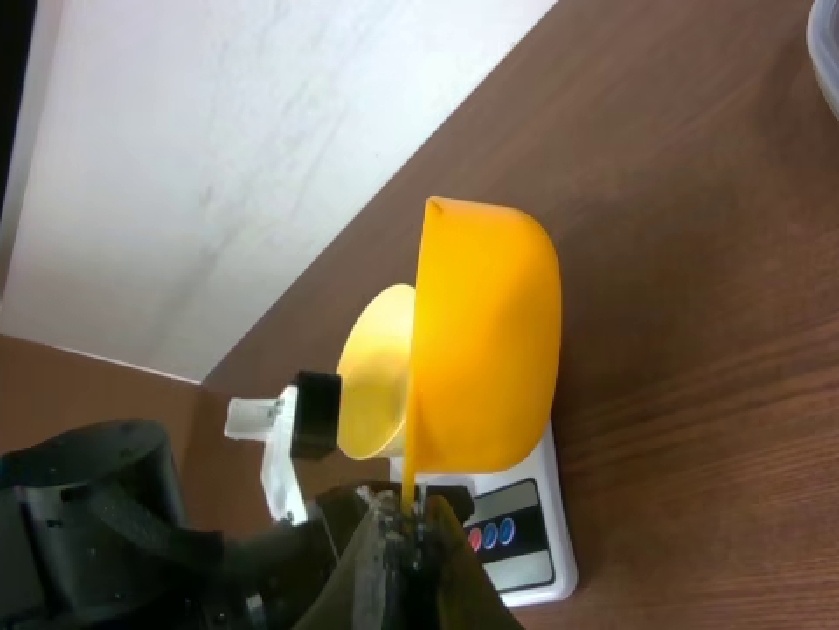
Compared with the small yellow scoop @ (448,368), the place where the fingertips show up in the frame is lower.
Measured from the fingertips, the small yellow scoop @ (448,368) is 0.027 m away.
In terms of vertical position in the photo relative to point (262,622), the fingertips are further up.
